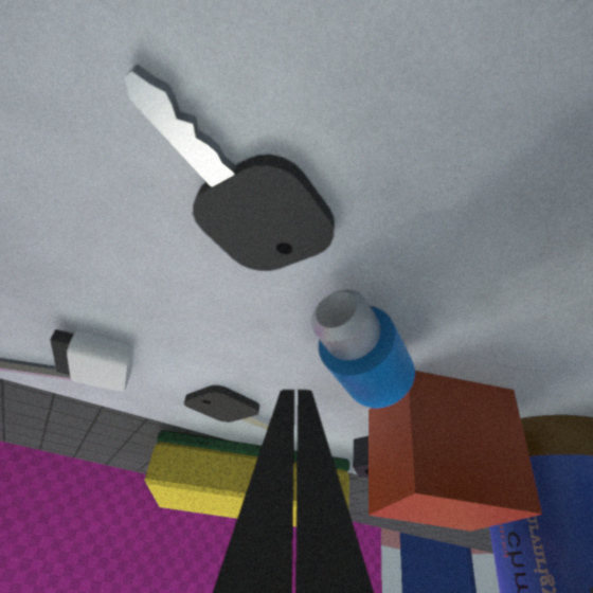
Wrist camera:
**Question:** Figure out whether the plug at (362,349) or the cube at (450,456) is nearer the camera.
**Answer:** Going with the plug.

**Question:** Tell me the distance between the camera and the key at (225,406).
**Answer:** Approximately 17.9 cm.

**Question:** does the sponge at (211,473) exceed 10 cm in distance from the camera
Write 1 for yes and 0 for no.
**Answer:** 1

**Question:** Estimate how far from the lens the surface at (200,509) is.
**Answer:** Around 25.3 cm.

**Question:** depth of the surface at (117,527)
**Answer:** I'd estimate 51.4 cm.

